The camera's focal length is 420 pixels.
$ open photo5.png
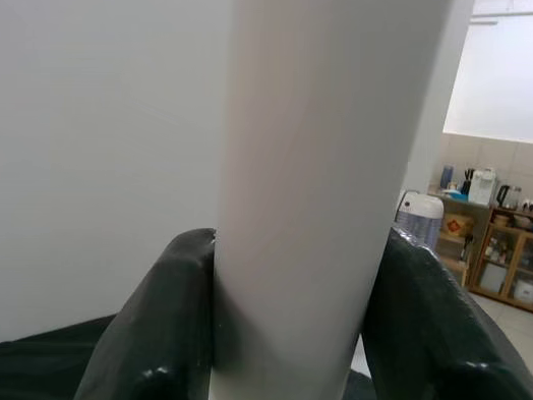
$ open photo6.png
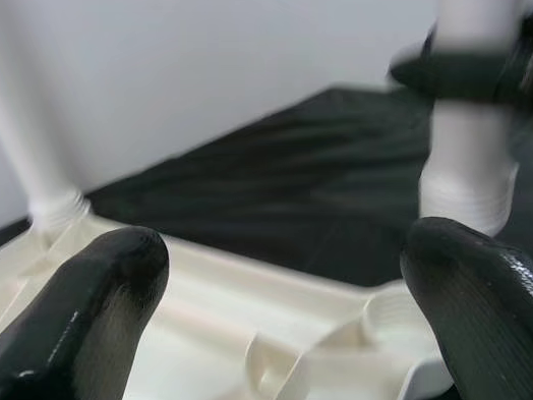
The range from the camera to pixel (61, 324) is 5.8 centimeters.
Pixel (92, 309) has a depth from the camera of 6.2 centimeters.
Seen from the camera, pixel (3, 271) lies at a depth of 33.6 centimeters.
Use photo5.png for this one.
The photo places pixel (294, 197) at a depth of 6.2 centimeters.
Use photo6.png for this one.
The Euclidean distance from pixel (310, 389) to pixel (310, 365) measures 1.2 centimeters.
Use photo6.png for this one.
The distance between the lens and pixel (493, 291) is 6.9 centimeters.
